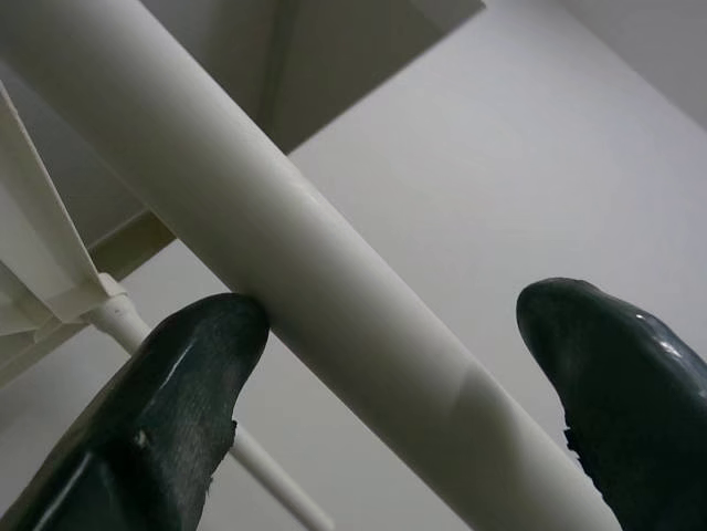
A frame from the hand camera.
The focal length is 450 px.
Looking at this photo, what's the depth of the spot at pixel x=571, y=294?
3.3 in.

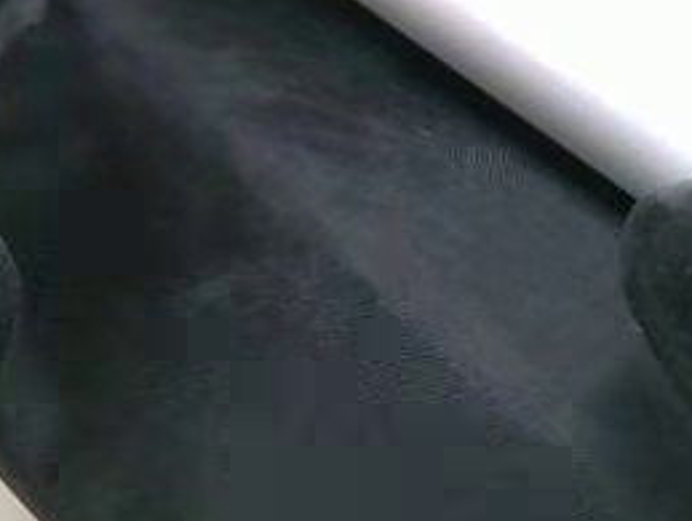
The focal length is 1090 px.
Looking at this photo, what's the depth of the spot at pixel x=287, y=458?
5.4 in.

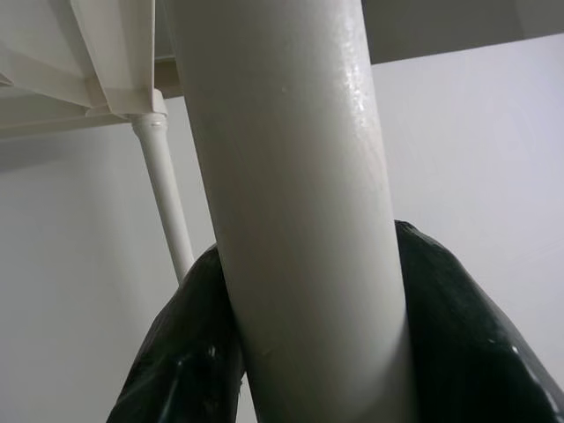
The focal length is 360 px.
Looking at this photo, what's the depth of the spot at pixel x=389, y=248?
2.5 in.

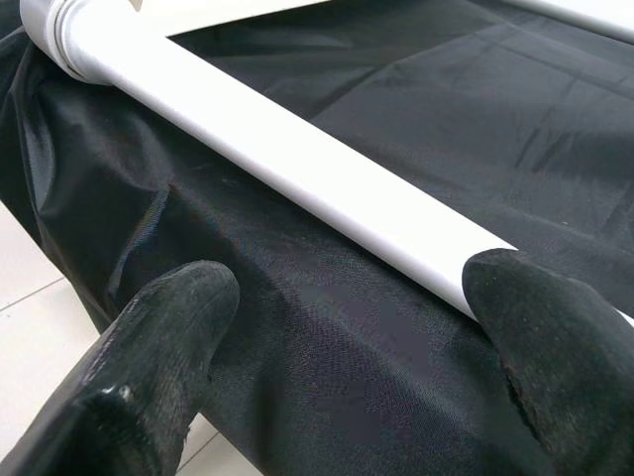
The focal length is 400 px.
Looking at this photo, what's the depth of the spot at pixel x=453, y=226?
5.3 in.

